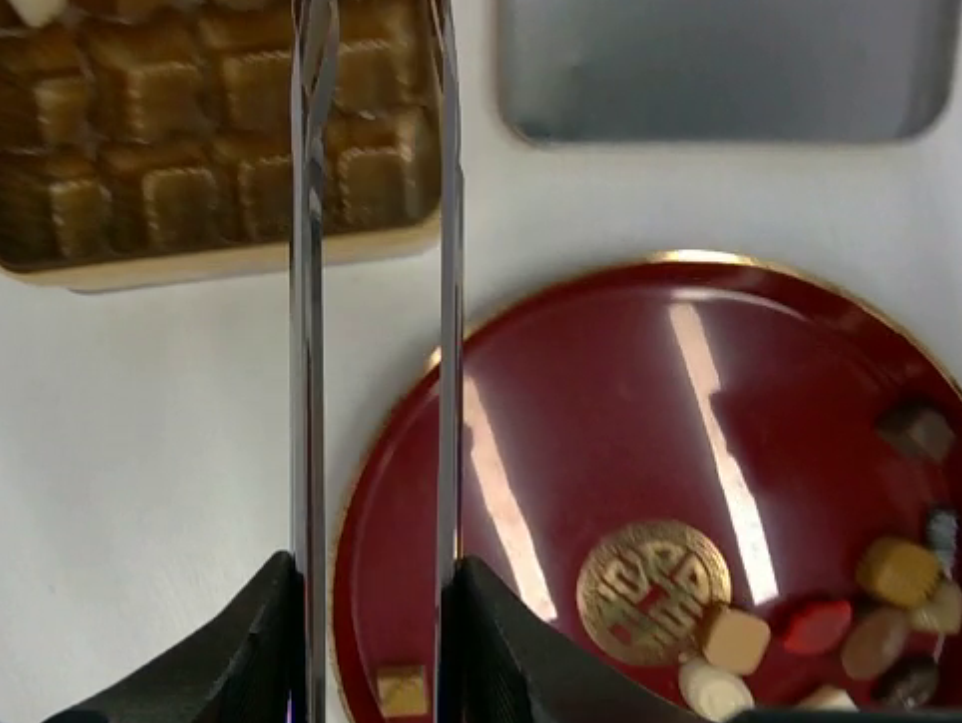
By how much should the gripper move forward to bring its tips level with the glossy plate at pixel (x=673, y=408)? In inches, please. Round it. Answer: 7 in
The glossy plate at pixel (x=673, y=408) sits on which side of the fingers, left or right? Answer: right
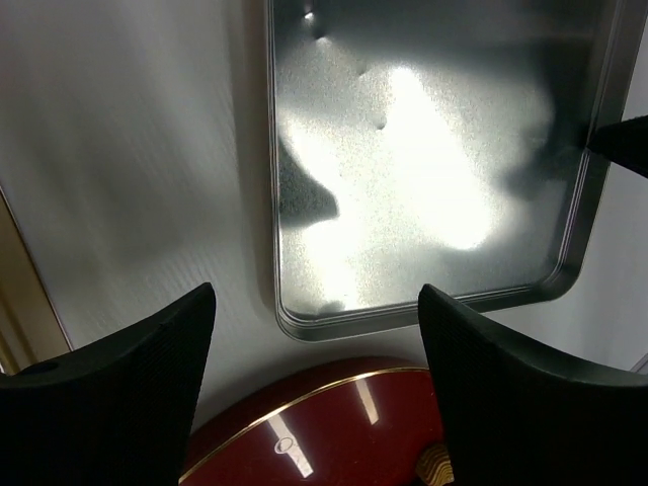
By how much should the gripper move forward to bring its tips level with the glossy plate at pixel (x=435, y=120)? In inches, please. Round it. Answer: 4 in
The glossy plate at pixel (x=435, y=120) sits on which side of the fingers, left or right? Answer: right
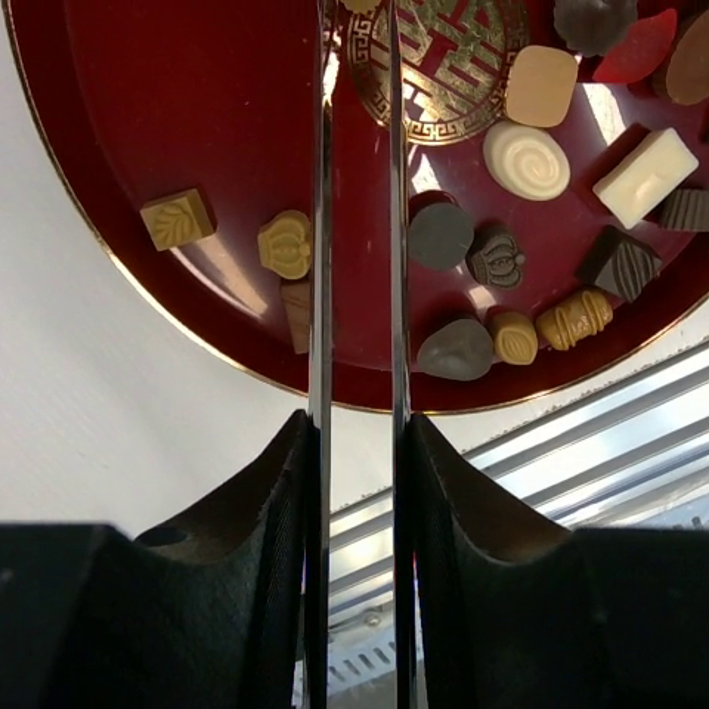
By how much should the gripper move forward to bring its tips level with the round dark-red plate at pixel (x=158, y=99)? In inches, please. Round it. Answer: 6 in
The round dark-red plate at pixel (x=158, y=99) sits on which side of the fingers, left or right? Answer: left
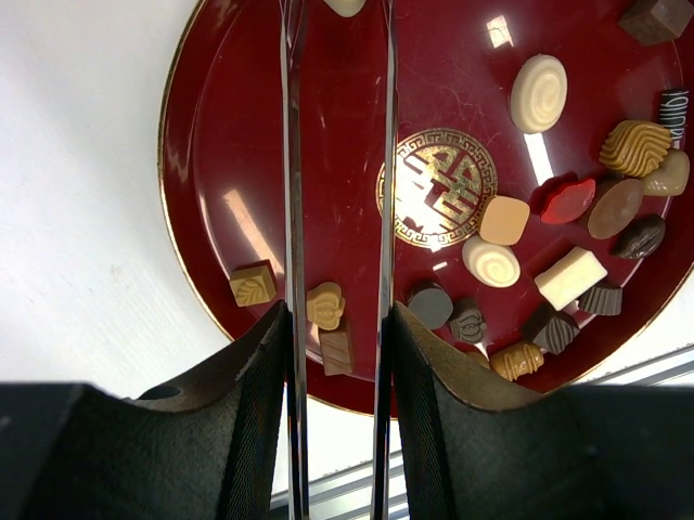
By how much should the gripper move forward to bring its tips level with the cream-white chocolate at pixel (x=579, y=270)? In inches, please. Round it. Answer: 3 in
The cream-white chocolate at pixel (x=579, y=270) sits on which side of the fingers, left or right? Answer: right
